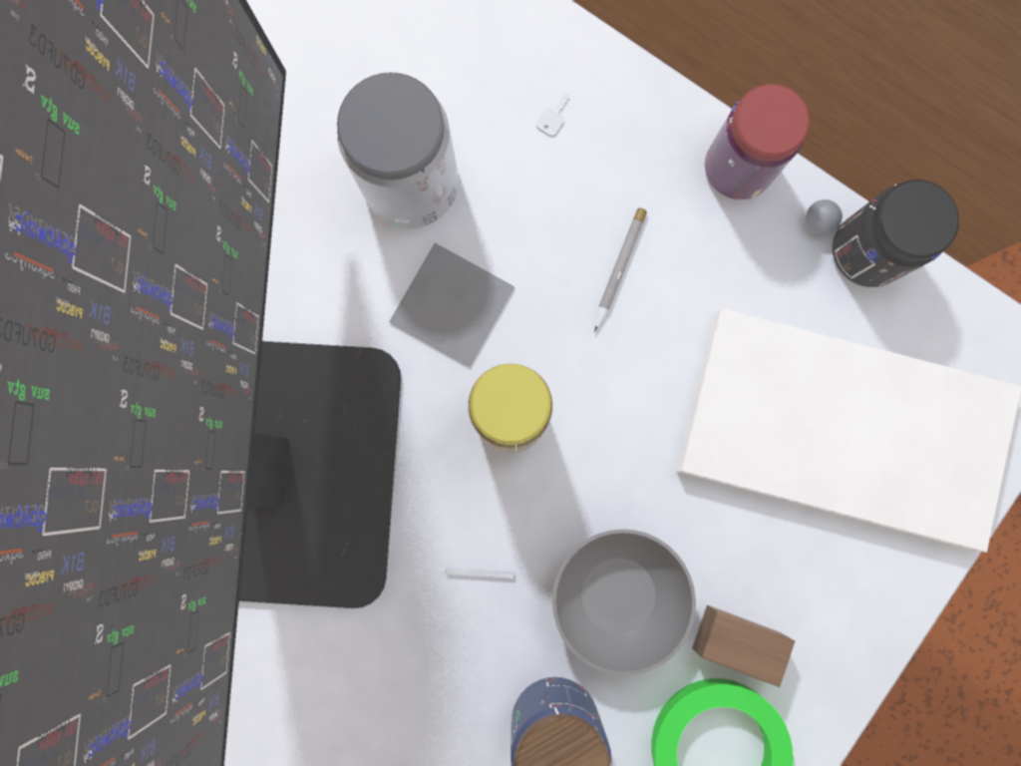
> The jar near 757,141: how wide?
5.8 centimetres
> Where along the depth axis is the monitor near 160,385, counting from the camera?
47.2 centimetres
